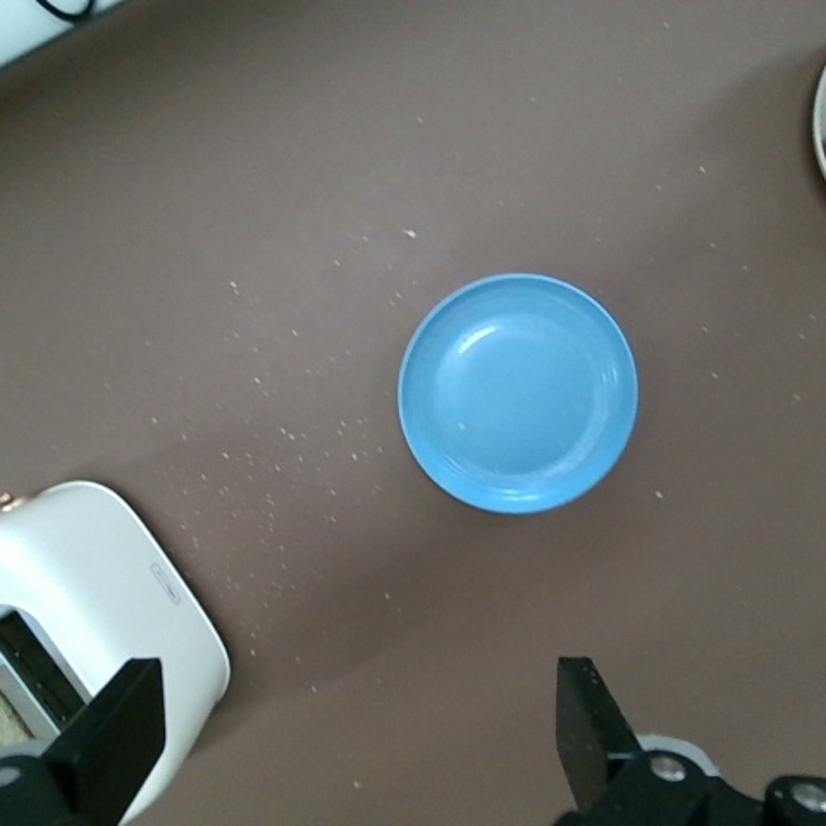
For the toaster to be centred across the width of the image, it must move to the right.
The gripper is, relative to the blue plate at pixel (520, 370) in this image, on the left.
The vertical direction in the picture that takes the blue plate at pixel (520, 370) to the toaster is down.
